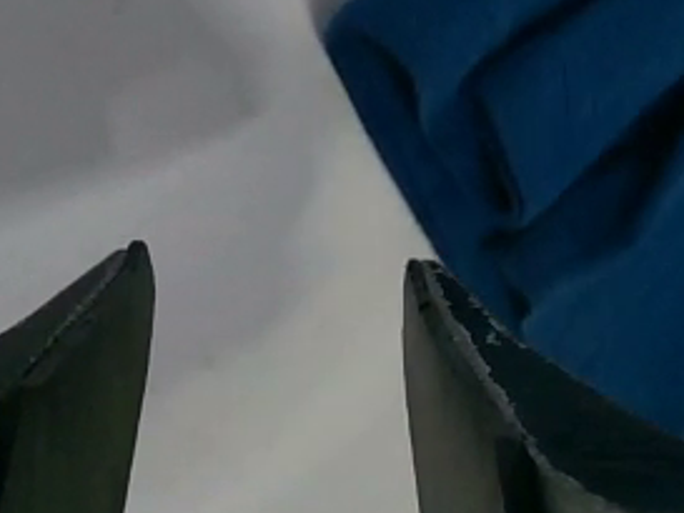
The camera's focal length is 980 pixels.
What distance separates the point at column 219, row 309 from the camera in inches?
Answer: I'd say 7.7 in.
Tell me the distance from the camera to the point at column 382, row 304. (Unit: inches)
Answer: It's roughly 8.6 in from the lens.
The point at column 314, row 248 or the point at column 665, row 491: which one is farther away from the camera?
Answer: the point at column 314, row 248
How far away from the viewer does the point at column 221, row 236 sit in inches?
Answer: 7.4 in.
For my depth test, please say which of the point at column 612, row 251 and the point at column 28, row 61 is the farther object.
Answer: The point at column 612, row 251 is farther.
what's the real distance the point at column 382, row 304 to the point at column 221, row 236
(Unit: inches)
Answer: They're about 1.9 in apart.
